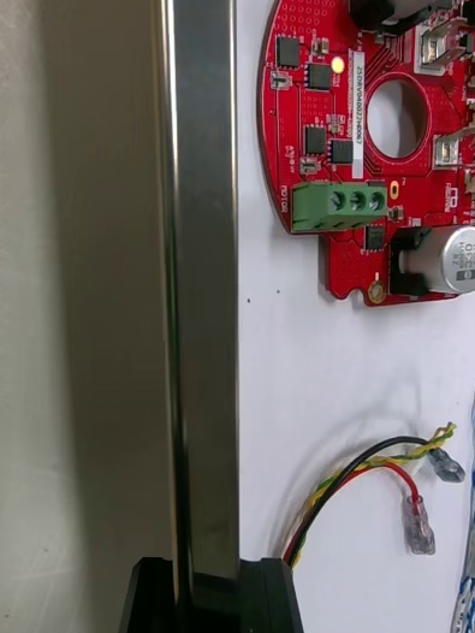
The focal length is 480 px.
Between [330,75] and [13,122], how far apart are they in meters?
0.081

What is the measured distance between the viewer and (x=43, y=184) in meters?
0.096

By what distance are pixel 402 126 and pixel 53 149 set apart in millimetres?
103

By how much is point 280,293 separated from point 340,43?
0.067 m

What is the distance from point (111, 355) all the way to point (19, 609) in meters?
0.062

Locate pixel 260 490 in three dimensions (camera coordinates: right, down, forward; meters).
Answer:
(0.007, 0.051, 0.136)

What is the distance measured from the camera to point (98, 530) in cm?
11.0

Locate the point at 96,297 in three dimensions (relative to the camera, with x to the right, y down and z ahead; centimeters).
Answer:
(-3.1, -0.4, 10.4)

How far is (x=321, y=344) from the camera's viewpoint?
0.141 m

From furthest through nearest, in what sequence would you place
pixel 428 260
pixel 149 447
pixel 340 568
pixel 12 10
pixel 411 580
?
1. pixel 411 580
2. pixel 340 568
3. pixel 428 260
4. pixel 149 447
5. pixel 12 10

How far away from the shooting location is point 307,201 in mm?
121

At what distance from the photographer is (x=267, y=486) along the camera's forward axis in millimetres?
137

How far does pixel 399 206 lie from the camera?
0.145m

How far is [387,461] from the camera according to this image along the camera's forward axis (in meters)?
0.161

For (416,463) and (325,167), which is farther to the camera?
(416,463)

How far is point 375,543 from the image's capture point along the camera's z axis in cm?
16.7

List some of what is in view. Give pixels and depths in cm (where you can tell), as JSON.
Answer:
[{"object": "red-yellow cable", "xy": [357, 467]}, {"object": "board", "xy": [320, 76], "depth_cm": 12.6}]

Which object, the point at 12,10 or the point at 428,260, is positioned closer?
the point at 12,10
